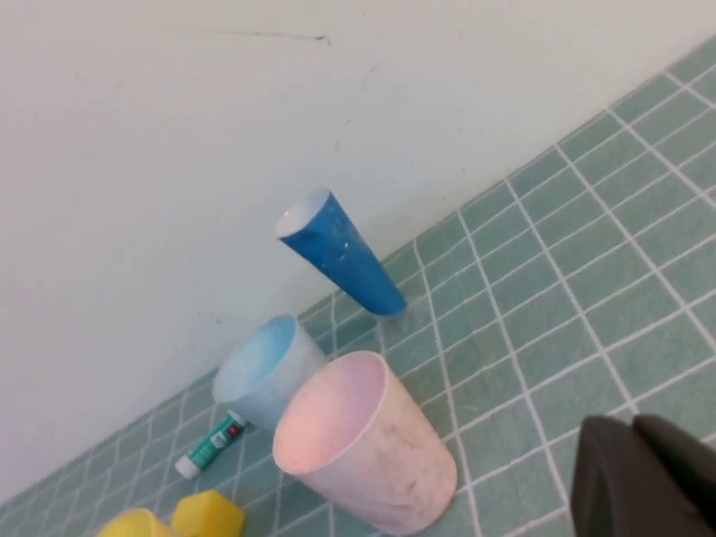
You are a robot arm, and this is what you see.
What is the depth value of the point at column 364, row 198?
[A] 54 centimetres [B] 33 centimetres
A
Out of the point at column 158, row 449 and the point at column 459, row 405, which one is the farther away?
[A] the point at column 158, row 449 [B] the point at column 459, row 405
A
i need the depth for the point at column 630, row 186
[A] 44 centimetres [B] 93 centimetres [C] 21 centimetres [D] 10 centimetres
A
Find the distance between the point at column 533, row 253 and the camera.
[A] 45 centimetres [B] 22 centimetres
A
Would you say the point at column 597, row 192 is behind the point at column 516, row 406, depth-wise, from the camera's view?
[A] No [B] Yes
B
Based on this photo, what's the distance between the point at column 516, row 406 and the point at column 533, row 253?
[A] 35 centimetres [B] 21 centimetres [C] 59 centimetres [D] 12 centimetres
D
